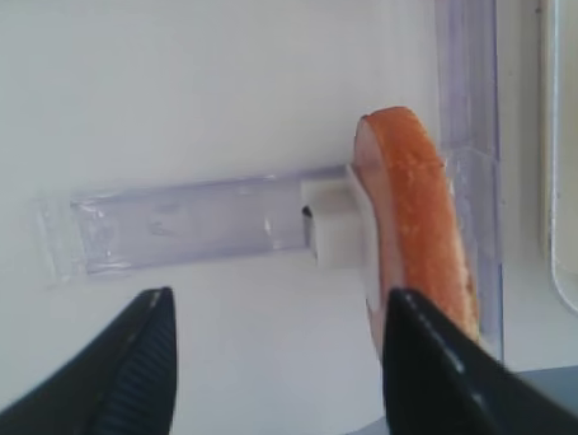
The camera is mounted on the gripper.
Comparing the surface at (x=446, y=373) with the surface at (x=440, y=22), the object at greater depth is the surface at (x=440, y=22).
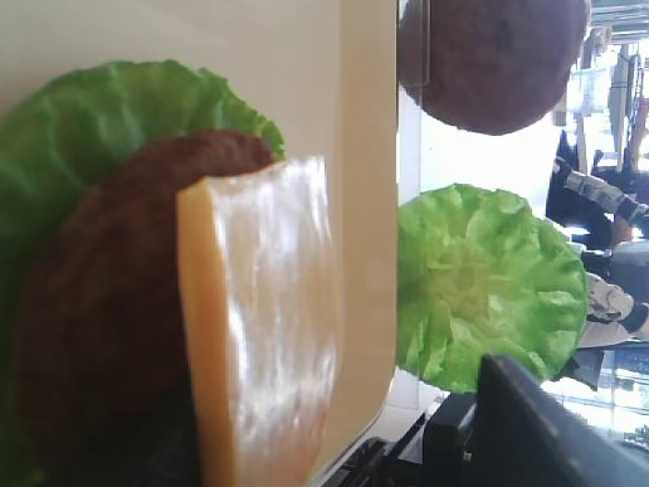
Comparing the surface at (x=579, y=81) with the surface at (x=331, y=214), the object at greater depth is the surface at (x=579, y=81).
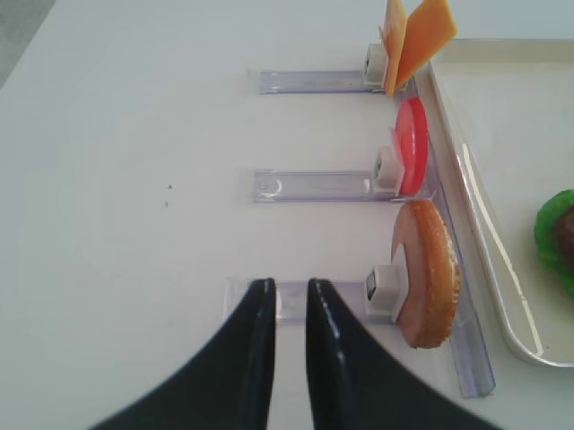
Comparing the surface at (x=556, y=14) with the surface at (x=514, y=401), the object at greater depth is the surface at (x=556, y=14).
